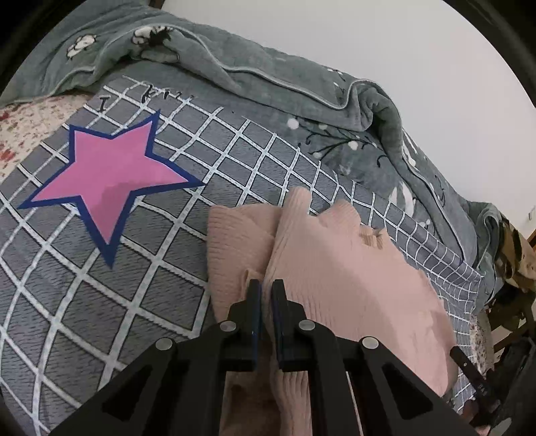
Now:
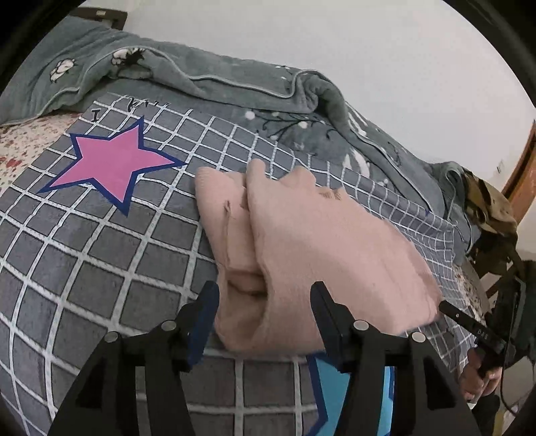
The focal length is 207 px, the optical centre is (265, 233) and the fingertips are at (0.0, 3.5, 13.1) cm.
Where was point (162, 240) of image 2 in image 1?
[155, 312]
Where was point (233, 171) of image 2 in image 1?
[263, 202]
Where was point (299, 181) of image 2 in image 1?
[339, 219]
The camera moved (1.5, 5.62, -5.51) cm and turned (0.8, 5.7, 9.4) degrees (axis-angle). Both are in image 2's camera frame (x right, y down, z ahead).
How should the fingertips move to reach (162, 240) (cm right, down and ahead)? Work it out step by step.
Match in image 1: (155, 312)
Lens distortion: too large to triangulate
Depth by eye ~ 15.5 cm
Right of the camera ~ -8.4 cm
Down from the camera ~ 0.6 cm
Offset = (right, down, depth) - fingertips = (-8.4, 0.6, 15.5) - (0.0, 3.5, 13.1) = (-8.4, -2.9, 2.4) cm
Would the fingertips close on that exact spot? no
